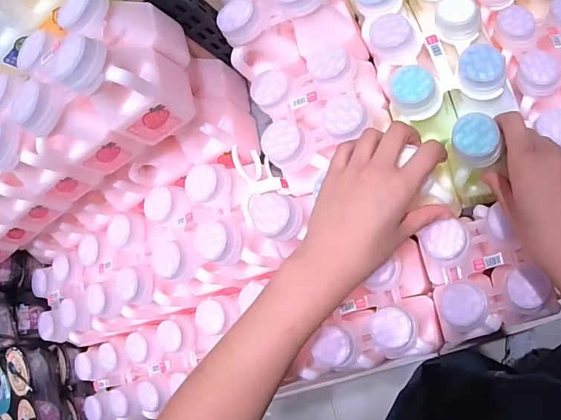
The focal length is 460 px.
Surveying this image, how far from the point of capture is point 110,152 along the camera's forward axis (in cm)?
39.8

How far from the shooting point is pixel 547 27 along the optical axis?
1.204 ft

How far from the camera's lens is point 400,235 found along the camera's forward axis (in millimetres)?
342

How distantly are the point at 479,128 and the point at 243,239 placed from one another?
0.235 metres

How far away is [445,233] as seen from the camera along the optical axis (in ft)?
1.213

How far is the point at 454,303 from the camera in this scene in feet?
1.173

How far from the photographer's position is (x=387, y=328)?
37.6 cm

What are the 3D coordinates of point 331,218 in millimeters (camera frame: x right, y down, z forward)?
(37, 6, 336)

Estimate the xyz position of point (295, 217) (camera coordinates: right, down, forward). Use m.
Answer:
(0.013, 0.007, 0.399)

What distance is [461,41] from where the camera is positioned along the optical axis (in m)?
0.371

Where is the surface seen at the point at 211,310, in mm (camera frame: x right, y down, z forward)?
(-73, 101, 469)

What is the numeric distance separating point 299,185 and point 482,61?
211 millimetres

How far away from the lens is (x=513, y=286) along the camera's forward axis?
1.104ft

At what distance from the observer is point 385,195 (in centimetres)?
32.6
